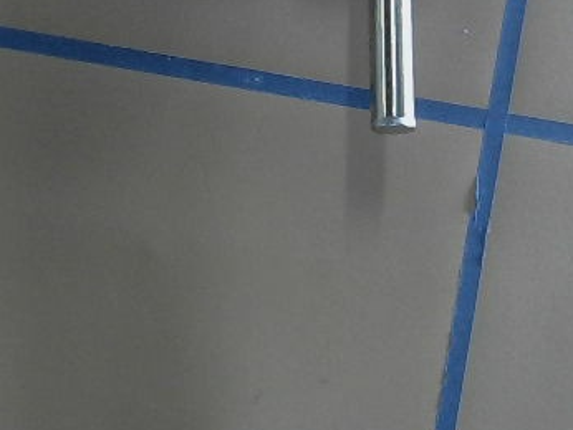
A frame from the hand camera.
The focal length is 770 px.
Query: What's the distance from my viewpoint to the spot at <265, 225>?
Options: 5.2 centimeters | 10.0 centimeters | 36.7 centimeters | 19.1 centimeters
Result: 36.7 centimeters
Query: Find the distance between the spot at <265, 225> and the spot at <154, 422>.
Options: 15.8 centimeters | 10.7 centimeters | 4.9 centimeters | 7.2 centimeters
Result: 10.7 centimeters
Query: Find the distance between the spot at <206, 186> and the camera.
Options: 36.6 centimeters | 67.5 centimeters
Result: 36.6 centimeters
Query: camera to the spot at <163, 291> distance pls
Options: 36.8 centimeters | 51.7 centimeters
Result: 36.8 centimeters
